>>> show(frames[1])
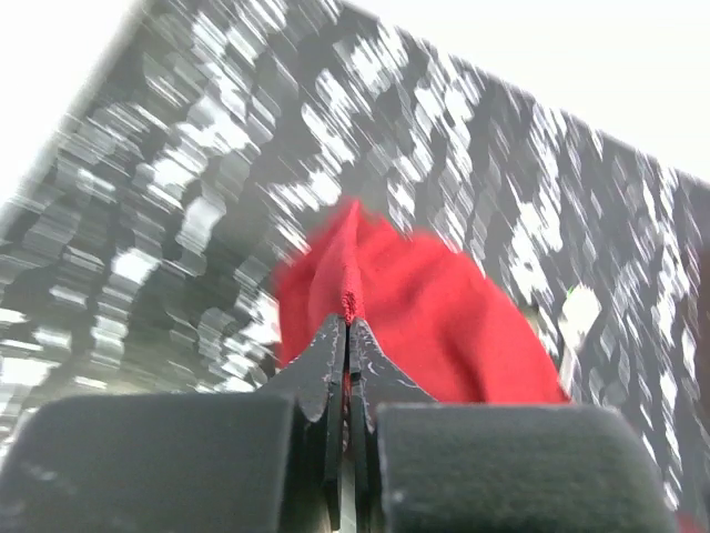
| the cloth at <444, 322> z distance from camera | 43.2 centimetres |
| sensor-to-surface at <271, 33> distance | 46.7 centimetres |
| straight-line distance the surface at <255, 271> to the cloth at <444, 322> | 19.1 centimetres |
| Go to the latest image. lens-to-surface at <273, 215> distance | 41.2 centimetres |
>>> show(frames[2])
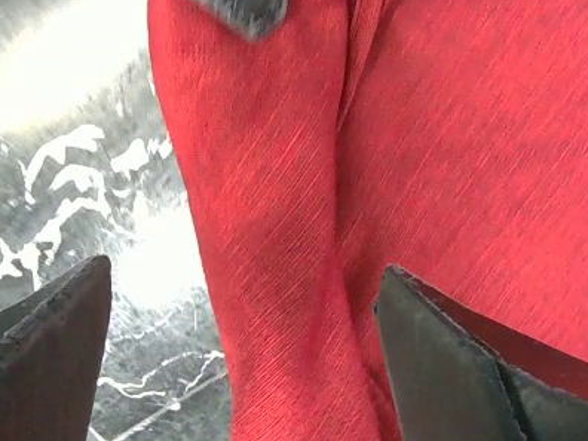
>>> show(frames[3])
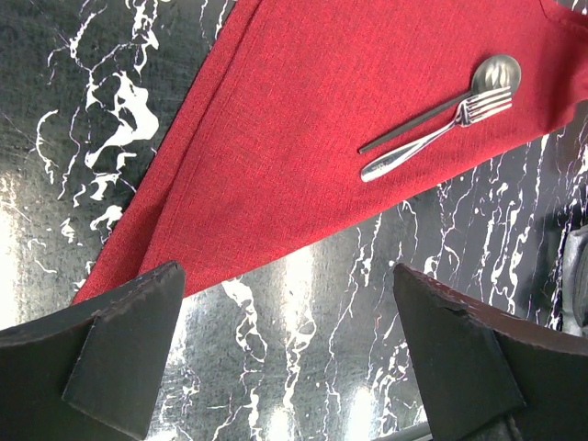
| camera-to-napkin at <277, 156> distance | 26.4 centimetres |
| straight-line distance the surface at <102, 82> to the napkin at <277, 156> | 11.9 centimetres |
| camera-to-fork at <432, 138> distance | 33.2 centimetres |
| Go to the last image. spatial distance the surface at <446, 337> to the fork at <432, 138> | 27.0 centimetres |
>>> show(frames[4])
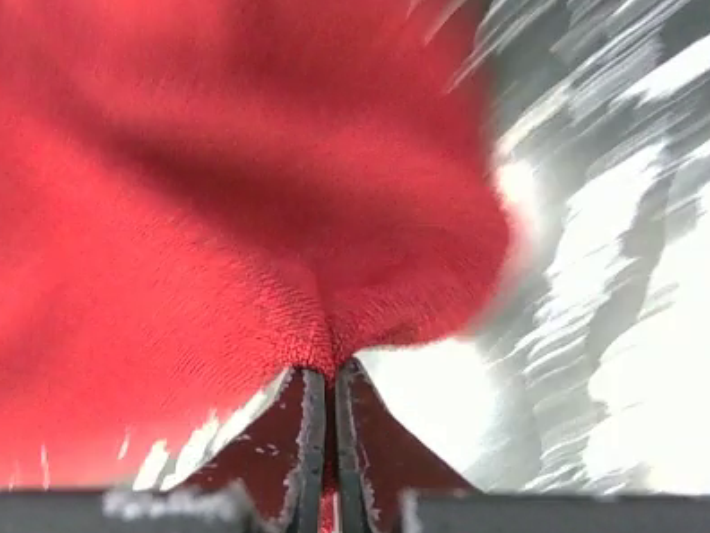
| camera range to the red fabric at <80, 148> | 26.1 centimetres |
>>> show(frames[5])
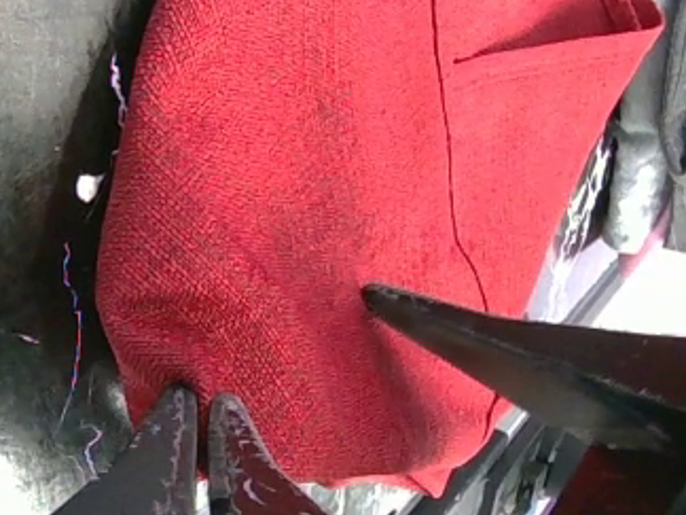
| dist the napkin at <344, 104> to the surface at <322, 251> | 3.5 centimetres |
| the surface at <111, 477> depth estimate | 9.9 centimetres |
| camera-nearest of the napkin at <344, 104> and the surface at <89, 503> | the surface at <89, 503> |
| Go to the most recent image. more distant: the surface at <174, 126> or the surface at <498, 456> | the surface at <498, 456> |
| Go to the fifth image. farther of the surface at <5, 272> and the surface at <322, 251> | the surface at <322, 251> |
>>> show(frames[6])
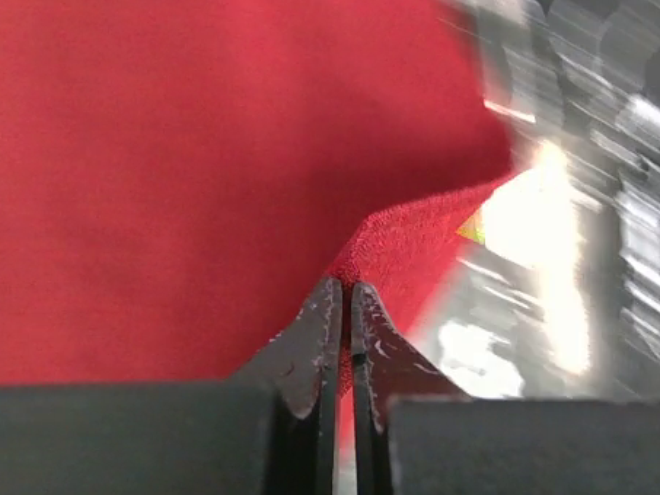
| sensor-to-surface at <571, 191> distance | 27.2 centimetres |
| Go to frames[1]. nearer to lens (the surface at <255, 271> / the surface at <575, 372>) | the surface at <255, 271> |
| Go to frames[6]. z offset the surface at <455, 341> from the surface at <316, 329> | 16.9 centimetres |
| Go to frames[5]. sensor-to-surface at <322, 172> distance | 19.8 centimetres |
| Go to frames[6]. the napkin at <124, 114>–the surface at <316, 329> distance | 17.0 centimetres |
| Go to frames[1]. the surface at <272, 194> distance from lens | 41.7 centimetres |
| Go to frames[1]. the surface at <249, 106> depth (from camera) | 43.5 centimetres |
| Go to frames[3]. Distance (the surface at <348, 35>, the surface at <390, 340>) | 28.8 centimetres |
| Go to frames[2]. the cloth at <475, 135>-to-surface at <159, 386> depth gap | 3.3 centimetres |
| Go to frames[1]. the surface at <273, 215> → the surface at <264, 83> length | 14.7 centimetres |
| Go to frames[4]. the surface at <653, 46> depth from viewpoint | 24.9 centimetres |
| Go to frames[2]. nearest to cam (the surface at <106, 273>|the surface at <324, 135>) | the surface at <106, 273> |
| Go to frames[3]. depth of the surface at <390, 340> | 36.8 centimetres |
